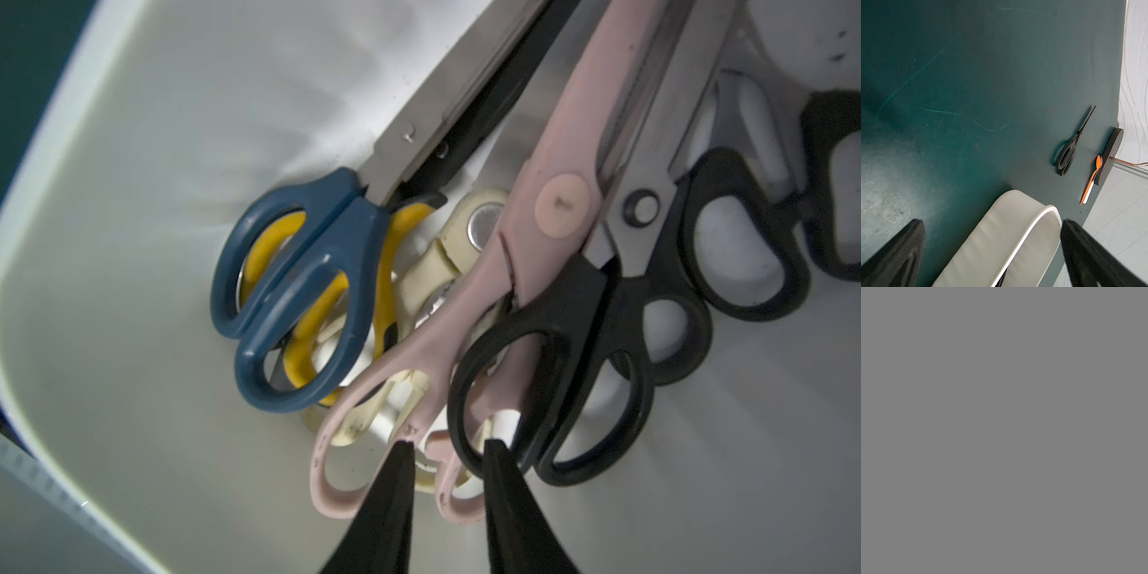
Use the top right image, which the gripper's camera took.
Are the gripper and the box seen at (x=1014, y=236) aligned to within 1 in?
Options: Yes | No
No
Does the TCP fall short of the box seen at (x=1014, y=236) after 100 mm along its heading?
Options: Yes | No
No
